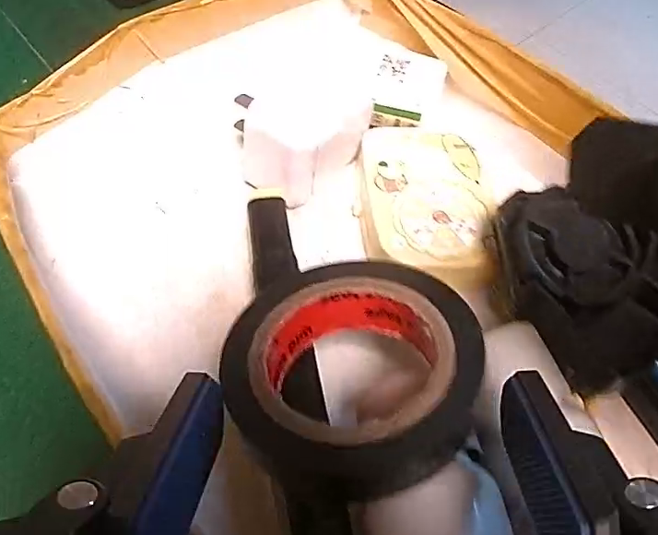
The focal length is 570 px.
How far off is the yellow printed packet near (426, 201) from the white foam box near (65, 201)? (Unit: inches) -> 5.0
Find out if the point at (521, 262) is farther than 11 inches from the camera
Answer yes or no. -> no
Could you estimate how far the white foam box near (65, 201) is from the camera? (Unit: inches) -> 7.3
Tell me if the white carton near (296, 145) is nearer to the camera than 4 inches. Answer yes or no. -> no
Let me know how far beyond the point at (256, 242) the point at (561, 6) sits along the viewing direction. (Unit: inches) -> 72.3
Give the 3D distance separating the black handle near (274, 238) and the white carton near (296, 145). (Unit: inches) -> 1.2
Distance from the point at (296, 194) to the point at (521, 262)? (Unit: inches) -> 3.2
